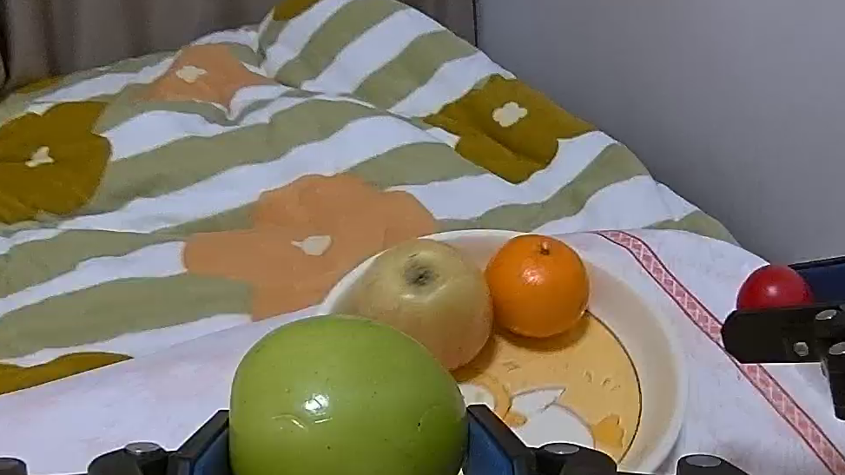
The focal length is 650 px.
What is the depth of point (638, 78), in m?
1.020
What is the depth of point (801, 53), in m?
0.687
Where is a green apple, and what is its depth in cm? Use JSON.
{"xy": [346, 423], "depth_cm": 12.6}
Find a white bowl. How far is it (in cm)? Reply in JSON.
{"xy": [631, 305], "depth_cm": 35.3}
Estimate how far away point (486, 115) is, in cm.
92.4
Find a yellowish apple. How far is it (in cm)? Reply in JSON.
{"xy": [424, 289], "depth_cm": 32.3}
